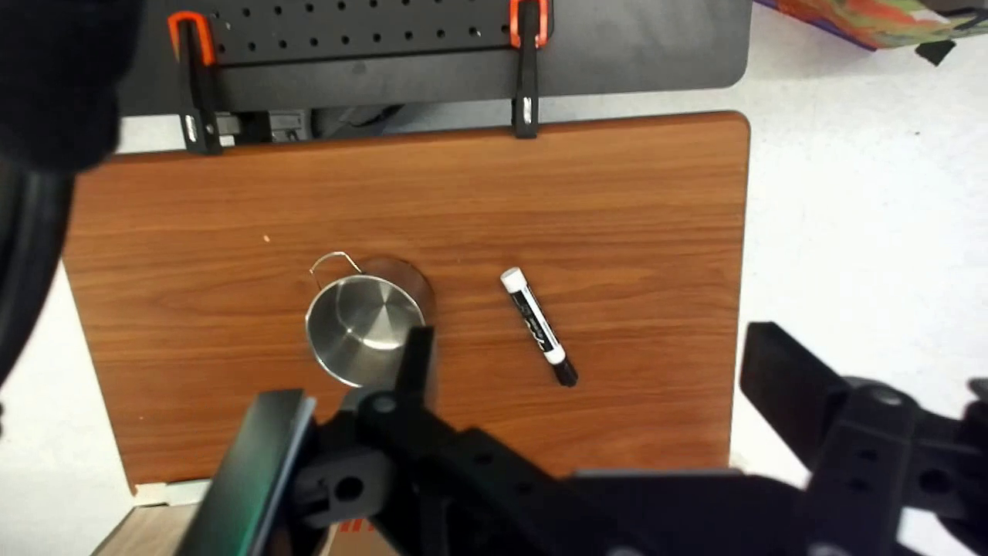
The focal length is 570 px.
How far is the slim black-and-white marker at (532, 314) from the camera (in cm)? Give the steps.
True size ≈ 12.5 cm
Edges: (508, 269), (571, 386)
Apparent size = √((571 − 508)² + (386 − 269)²) = 133 px
Depth = focal length × true size / apparent size = 570 × 12.5 / 133 = 53.6 cm
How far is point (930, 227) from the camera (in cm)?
126.7
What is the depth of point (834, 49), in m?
1.174
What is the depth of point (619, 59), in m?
0.459
